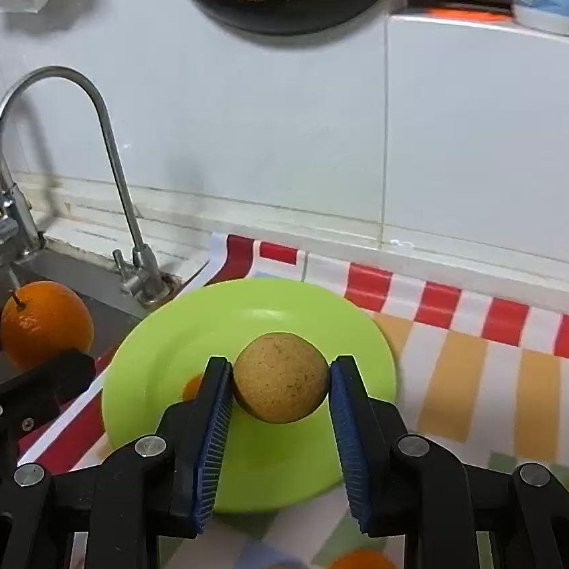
which of the yellow-green fruit near (280, 375) and the curved steel faucet near (142, 278) does the camera see from farther away
the curved steel faucet

What would you say the width of the yellow-green fruit near (280, 375) is?
0.027 meters

